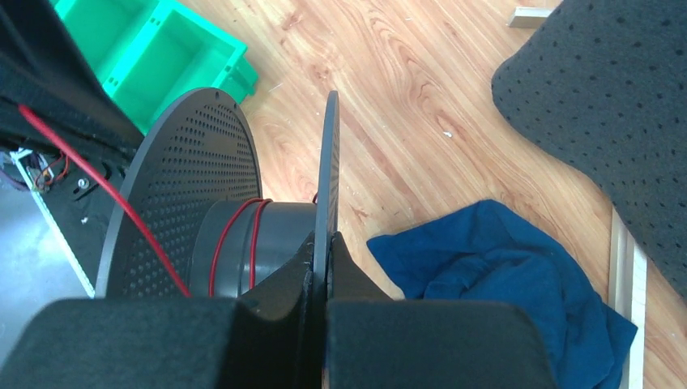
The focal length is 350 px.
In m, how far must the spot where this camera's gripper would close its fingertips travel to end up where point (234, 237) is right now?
0.04

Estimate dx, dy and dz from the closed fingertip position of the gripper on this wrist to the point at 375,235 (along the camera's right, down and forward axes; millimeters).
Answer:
(50, 35, 291)

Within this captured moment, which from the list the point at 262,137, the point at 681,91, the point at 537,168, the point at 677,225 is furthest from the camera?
the point at 262,137

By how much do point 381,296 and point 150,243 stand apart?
3.41 inches

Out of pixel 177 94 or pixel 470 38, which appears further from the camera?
pixel 177 94

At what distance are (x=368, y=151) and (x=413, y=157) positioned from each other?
2.30 inches

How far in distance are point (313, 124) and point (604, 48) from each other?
31.4 cm

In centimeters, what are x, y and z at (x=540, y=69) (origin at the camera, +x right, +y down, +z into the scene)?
(17.5, -10.8, 30.2)

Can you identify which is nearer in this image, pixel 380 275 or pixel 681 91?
pixel 681 91

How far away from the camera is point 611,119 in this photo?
29.5 cm

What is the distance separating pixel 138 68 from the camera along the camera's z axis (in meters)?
0.42

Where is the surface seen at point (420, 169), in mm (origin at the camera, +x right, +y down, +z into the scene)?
(101, -29, 441)

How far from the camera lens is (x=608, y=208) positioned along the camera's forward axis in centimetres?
40.9

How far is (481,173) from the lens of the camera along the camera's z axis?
43.1cm

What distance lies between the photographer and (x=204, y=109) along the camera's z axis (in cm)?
16.0

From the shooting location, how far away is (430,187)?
0.44 m

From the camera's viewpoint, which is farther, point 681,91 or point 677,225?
point 677,225

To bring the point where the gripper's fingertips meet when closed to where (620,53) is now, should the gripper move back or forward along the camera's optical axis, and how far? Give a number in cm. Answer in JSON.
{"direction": "forward", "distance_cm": 8.9}

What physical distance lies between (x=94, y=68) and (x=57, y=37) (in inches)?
19.18

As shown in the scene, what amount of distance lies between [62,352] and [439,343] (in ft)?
0.11

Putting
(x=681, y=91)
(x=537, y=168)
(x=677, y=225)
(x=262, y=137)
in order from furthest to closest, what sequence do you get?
(x=262, y=137), (x=537, y=168), (x=677, y=225), (x=681, y=91)

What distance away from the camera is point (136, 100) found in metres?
0.45

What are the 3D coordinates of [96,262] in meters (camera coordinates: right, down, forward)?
(-0.337, 0.097, 0.475)

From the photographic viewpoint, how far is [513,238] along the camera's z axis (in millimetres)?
396

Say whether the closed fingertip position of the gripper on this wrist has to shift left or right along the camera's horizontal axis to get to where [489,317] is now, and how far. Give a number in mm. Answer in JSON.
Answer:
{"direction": "right", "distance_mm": 20}

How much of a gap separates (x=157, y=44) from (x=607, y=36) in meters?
0.46

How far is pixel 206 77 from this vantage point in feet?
1.60
